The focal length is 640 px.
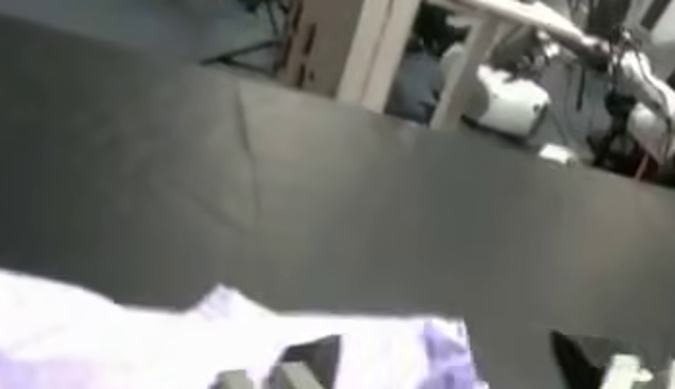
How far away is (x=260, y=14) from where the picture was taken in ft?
10.942

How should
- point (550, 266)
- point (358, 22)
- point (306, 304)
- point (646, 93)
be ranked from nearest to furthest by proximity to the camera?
1. point (306, 304)
2. point (550, 266)
3. point (358, 22)
4. point (646, 93)

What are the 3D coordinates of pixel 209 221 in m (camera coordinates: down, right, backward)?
(0.017, -0.078, -0.411)

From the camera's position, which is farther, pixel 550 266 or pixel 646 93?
pixel 646 93

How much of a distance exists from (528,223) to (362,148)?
0.161m

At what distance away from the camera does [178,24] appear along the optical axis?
9.346 feet

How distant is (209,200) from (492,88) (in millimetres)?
2611

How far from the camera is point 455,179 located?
0.572 metres

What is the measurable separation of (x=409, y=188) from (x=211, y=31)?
255.4 centimetres

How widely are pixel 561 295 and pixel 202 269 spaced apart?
0.870 feet

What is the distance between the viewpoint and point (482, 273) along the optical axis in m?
0.457

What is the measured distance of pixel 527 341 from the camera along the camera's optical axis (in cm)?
40.4

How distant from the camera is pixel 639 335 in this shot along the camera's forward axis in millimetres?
452

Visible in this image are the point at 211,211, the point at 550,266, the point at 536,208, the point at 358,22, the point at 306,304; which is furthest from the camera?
the point at 358,22

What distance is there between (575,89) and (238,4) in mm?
2109

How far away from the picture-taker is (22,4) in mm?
2513

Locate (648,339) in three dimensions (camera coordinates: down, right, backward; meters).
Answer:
(0.110, 0.235, -0.451)

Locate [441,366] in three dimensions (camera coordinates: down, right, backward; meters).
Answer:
(0.079, 0.049, -0.289)

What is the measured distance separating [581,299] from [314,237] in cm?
21.2

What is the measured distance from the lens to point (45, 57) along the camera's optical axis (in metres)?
0.521

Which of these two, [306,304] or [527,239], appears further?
[527,239]

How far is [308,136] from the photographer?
54.9 centimetres

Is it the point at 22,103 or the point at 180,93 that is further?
the point at 180,93
